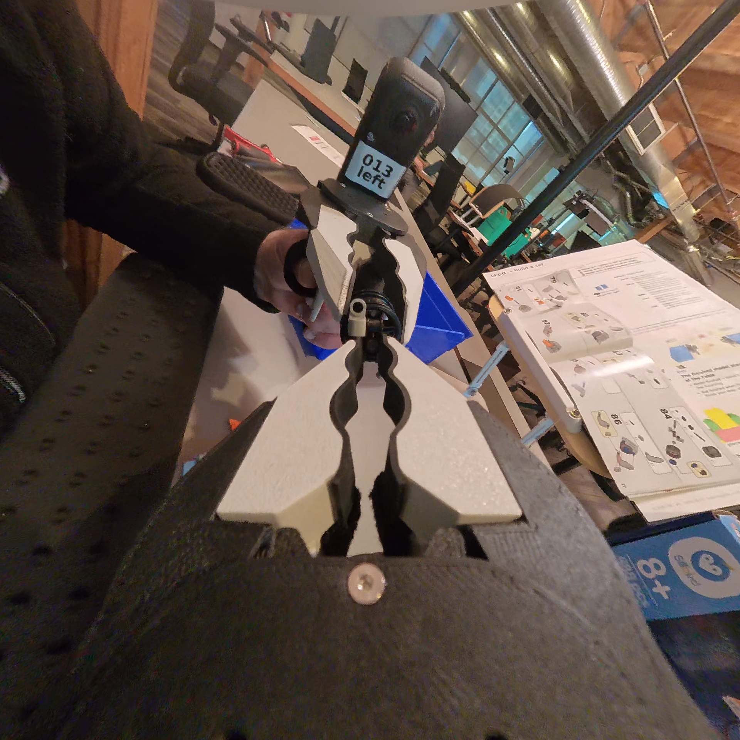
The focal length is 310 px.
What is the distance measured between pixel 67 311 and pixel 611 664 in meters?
0.323

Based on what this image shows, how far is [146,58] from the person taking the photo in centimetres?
51.2

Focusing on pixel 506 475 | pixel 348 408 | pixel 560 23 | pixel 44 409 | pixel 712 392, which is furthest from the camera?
pixel 560 23

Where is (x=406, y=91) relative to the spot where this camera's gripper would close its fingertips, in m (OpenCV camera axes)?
(0.022, -0.158, 0.040)

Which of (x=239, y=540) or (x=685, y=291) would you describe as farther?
(x=685, y=291)

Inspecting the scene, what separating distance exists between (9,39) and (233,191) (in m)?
0.379

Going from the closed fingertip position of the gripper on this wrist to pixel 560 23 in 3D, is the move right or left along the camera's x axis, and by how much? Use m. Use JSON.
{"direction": "right", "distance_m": 2.165}

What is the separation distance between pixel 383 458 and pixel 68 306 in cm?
32.9

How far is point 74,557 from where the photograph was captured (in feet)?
0.585

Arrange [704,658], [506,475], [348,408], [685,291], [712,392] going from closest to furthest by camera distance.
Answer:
[506,475] < [348,408] < [704,658] < [712,392] < [685,291]

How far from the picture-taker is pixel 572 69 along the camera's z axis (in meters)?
4.421

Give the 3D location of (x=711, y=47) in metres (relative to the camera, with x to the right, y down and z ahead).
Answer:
(3.437, -3.243, 3.123)

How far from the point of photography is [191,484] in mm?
69

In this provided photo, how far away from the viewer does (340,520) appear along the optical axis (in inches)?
11.62

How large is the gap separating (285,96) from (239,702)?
1.956 meters

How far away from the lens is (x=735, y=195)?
475.6 cm

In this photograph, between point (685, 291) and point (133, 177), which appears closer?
point (133, 177)

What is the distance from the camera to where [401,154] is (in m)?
0.225

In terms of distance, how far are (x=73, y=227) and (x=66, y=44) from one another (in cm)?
49.9

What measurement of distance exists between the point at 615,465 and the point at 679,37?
577.1cm

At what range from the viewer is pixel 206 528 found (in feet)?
0.198

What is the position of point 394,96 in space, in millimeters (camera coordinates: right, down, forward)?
(16, -172, 196)

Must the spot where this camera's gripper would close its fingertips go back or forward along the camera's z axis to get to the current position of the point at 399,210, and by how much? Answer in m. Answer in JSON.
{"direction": "forward", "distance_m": 1.222}

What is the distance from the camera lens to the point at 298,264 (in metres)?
0.218

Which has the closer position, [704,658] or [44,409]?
[44,409]

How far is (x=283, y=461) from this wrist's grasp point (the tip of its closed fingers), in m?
0.089

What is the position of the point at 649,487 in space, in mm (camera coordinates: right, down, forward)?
(283, 120, 315)
